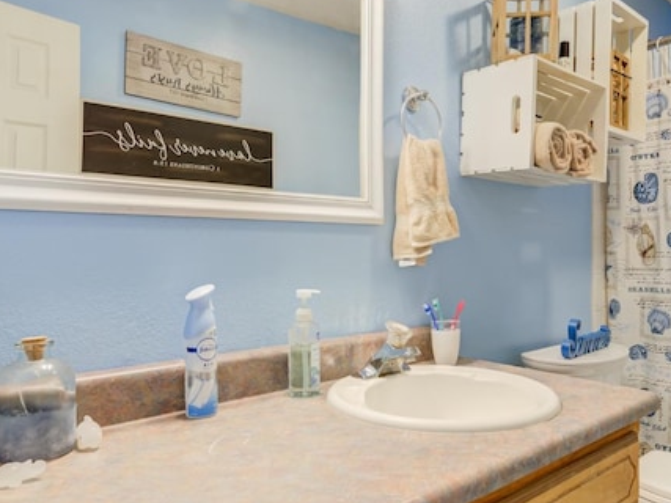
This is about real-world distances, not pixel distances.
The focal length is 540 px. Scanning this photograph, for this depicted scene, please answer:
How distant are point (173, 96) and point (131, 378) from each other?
493 millimetres

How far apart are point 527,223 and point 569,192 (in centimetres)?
34

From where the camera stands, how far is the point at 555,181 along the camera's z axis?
163cm

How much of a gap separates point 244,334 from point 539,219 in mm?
1186

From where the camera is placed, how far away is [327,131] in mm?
1208

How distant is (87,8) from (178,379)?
2.08 feet

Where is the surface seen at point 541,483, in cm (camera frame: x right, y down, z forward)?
(31, 35, 81)

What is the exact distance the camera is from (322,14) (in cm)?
120

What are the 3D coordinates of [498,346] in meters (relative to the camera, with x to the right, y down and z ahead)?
(0.51, 0.29, 1.65)

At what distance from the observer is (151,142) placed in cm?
95

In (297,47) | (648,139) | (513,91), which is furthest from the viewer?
(648,139)

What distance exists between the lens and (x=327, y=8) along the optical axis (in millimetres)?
1202

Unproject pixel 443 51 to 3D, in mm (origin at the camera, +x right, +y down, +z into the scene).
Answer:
(304, -559, 1467)

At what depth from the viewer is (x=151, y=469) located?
70cm

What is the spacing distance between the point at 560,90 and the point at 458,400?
3.26 ft

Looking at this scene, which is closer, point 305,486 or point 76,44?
point 305,486

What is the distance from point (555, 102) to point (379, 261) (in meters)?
0.84

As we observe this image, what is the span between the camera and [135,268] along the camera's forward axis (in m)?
0.94

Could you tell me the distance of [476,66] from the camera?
1.56 meters

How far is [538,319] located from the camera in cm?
180

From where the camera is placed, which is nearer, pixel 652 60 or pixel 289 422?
pixel 289 422

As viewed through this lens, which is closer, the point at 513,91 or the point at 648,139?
the point at 513,91

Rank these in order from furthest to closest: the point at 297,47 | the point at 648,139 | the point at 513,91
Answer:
1. the point at 648,139
2. the point at 513,91
3. the point at 297,47
